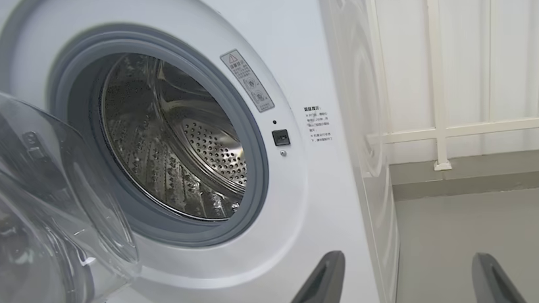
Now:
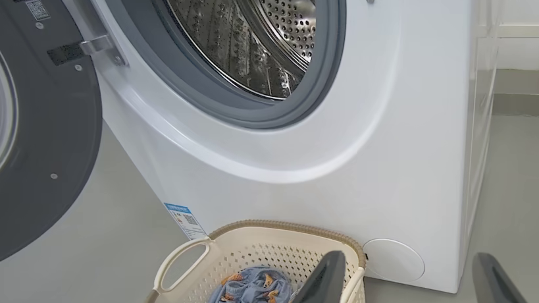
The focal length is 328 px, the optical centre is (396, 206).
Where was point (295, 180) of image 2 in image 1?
[237, 282]
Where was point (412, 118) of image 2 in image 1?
[323, 222]
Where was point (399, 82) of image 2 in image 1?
[310, 200]
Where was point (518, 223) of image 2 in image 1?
[431, 285]
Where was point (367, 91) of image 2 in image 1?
[289, 208]
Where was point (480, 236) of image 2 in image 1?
[401, 302]
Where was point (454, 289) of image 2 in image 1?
out of view
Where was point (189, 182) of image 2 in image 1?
[136, 301]
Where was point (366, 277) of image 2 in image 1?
out of view
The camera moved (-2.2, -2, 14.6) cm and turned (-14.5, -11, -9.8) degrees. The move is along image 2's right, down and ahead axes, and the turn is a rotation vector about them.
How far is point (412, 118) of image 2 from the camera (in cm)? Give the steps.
In image 1: (323, 222)
Lens distortion: small
Corrected for the turn = (323, 222) rotated by (14.5, 11, 9.8) degrees = (392, 131)
Disparity in x = 392 - 412 = -20 px
Pixels from centre = 392 - 396 = -4 px
Depth = (focal length * move right - pixels from centre * move ahead) / disparity = (328 * (-2.2) - (-4) * 14.6) / (-20) = (-721.6 - (-58.4)) / (-20) = -663.2 / (-20) = 33.2 cm
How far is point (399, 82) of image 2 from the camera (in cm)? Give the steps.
In image 1: (310, 200)
Lens distortion: small
Corrected for the turn = (310, 200) rotated by (14.5, 11, 9.8) degrees = (382, 107)
Disparity in y = 107 - 82 = 25 px
Pixels from centre = 107 - 206 = -99 px
Depth = (focal length * move down - pixels from centre * move ahead) / disparity = (328 * (-2) - (-99) * 14.6) / 25 = (-656 - (-1445.4)) / 25 = 789.4 / 25 = 31.6 cm
